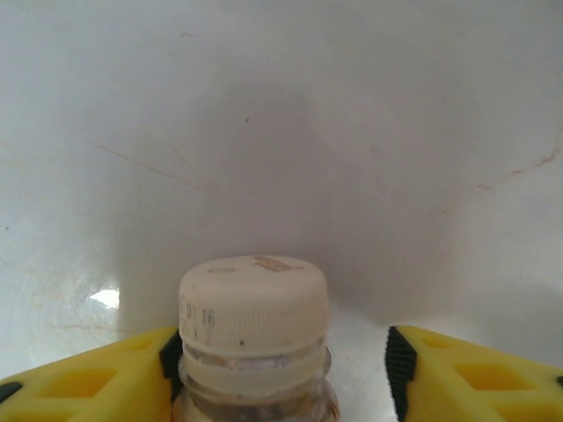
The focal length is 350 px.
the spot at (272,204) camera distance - 9.1 cm
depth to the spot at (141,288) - 9.3 cm
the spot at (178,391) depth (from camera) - 8.2 cm
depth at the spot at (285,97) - 8.5 cm
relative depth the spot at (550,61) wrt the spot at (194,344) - 2.2 cm
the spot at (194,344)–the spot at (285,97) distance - 5.9 cm
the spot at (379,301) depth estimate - 10.0 cm
